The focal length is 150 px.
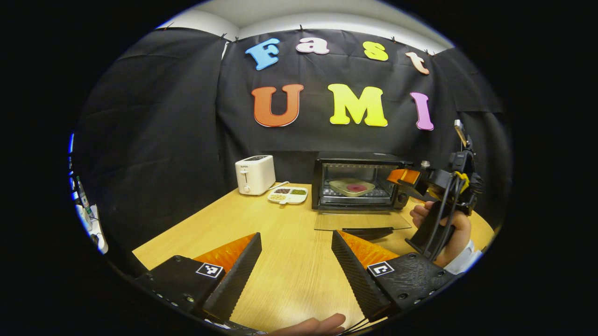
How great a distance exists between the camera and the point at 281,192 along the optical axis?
0.595 meters

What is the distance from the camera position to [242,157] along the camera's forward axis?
0.844 meters

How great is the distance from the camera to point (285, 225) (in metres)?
0.393

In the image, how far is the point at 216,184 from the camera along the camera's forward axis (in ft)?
2.612

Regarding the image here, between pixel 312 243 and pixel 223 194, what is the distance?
28.78 inches

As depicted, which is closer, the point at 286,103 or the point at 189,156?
the point at 189,156

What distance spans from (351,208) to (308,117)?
1.803 ft

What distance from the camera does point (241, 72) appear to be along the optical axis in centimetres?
69.0

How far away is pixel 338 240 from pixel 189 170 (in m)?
0.794

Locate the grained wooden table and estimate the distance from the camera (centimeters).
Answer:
(290, 275), 21.2 centimeters

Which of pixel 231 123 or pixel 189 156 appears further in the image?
pixel 231 123

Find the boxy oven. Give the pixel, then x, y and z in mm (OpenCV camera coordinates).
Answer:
[360, 185], at (227, 60, 497)

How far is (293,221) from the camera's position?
0.411 m

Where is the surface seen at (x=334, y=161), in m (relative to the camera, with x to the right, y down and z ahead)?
(0.107, -0.032, 0.417)

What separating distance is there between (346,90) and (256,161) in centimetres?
63.3

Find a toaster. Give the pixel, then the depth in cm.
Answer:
(255,174), 56.4 cm

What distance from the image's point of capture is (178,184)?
0.584 metres

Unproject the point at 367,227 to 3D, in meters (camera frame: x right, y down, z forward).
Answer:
(0.196, 0.177, 0.356)

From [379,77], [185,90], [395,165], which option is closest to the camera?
[395,165]

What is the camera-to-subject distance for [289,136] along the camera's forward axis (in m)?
0.765
